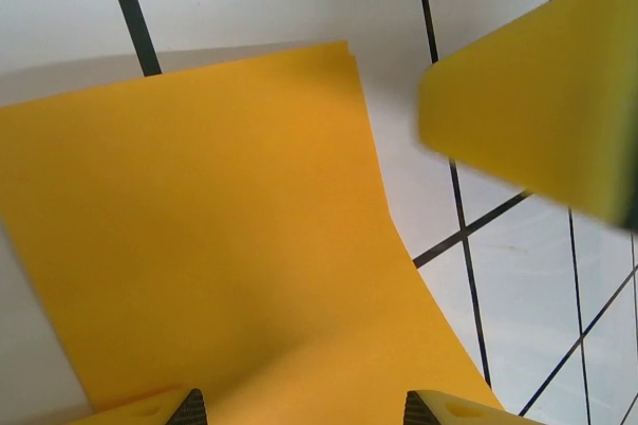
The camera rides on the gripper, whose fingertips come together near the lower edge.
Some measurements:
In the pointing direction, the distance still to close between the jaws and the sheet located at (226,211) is 23 mm.
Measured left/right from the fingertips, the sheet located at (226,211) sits 18 mm left.
